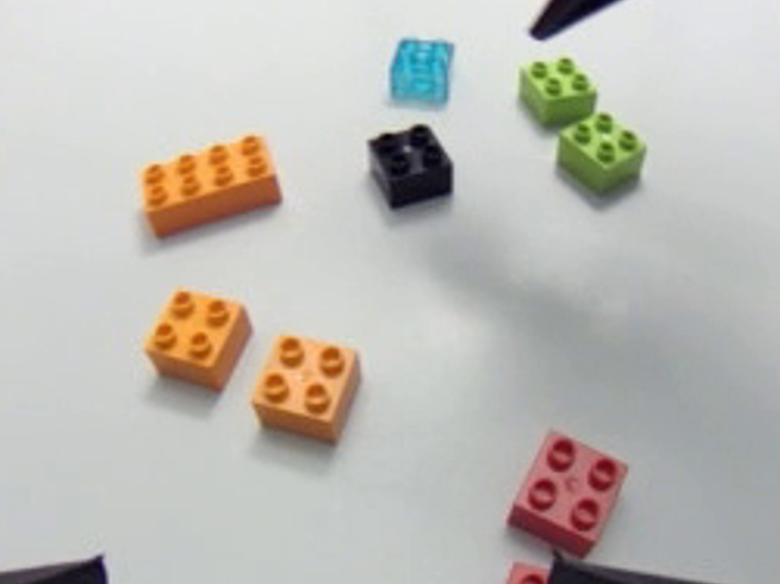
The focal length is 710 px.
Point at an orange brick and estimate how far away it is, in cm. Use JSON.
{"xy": [219, 181], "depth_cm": 31.1}
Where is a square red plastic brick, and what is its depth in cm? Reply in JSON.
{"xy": [564, 498], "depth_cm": 22.3}
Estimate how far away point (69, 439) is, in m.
0.279
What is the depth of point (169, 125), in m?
0.371
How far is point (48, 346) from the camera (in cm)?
30.4
